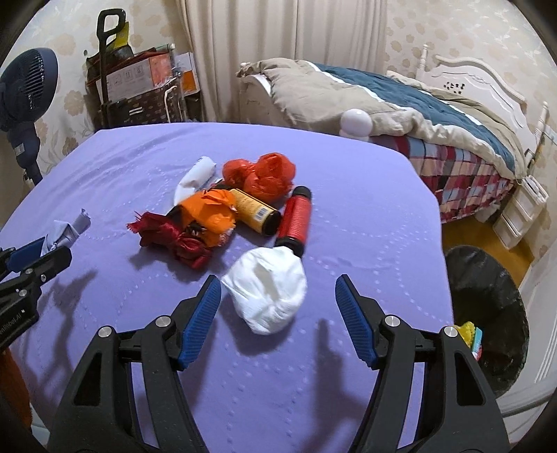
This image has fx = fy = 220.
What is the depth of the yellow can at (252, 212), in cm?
17.9
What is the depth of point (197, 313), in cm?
8.0
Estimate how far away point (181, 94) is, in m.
1.228
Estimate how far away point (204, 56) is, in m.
1.284
